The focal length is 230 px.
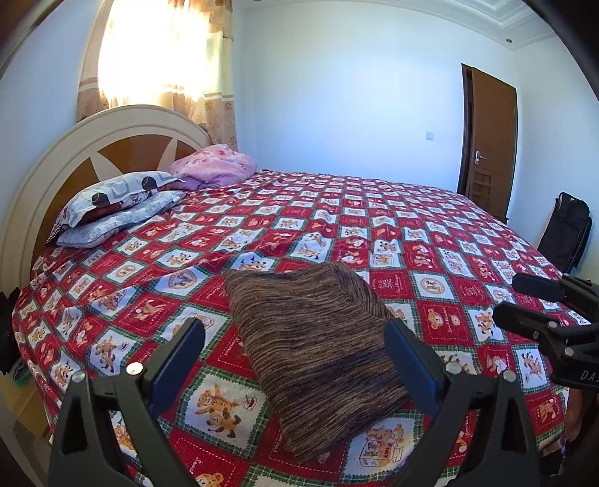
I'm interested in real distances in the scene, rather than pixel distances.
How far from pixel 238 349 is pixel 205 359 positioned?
43 millimetres

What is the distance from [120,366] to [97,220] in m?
0.574

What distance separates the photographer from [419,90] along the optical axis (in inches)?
66.76

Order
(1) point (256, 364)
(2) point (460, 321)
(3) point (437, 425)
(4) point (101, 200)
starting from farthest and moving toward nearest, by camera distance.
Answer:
1. (4) point (101, 200)
2. (2) point (460, 321)
3. (1) point (256, 364)
4. (3) point (437, 425)

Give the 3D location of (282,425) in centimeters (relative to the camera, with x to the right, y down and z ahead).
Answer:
(-0.9, 14.9, 16.1)

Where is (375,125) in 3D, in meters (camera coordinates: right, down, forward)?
(0.871, -1.365, 2.022)

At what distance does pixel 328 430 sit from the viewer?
0.513ft

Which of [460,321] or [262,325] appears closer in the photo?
[262,325]

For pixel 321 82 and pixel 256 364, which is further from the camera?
pixel 321 82

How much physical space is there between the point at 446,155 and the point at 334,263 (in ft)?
8.270

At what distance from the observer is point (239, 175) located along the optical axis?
1.235 m

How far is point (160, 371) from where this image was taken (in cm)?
6.6

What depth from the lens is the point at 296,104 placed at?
2.099 metres

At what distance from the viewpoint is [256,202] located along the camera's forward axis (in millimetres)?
845

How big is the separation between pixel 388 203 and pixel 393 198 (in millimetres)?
111

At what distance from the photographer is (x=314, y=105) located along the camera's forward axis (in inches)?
81.33

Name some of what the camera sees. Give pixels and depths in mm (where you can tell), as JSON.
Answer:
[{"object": "round headboard", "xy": [45, 176]}, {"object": "red bear-patterned bedspread", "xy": [430, 232], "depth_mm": 597}, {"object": "black bag", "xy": [565, 232]}, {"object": "brown door", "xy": [490, 138]}, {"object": "pink blanket", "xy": [216, 168], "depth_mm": 1149}, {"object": "folded brown striped garment", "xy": [311, 307], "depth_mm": 284}]

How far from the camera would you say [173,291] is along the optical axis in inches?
13.84
